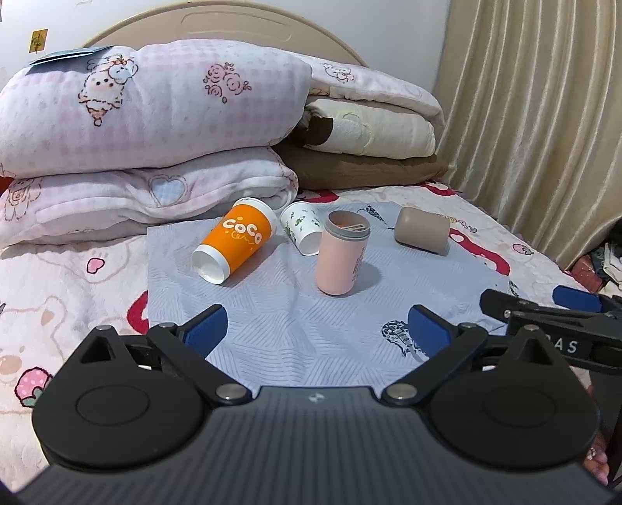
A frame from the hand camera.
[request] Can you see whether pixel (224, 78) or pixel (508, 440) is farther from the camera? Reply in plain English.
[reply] Seen from the camera, of pixel (224, 78) and pixel (508, 440) the further one is pixel (224, 78).
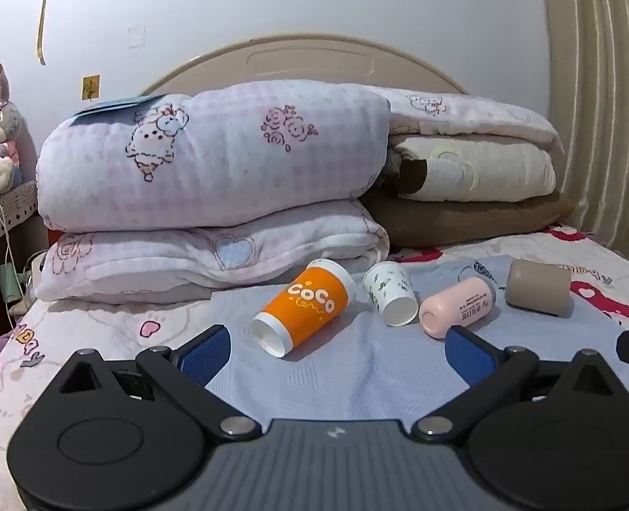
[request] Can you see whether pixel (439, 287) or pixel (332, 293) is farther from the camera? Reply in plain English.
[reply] Seen from the camera, of pixel (439, 287) and pixel (332, 293) the further one is pixel (439, 287).
